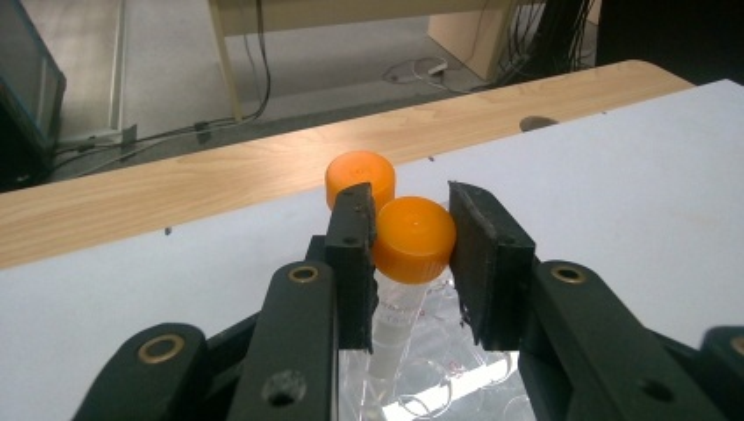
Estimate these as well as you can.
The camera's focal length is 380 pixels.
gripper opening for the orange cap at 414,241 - 17 mm
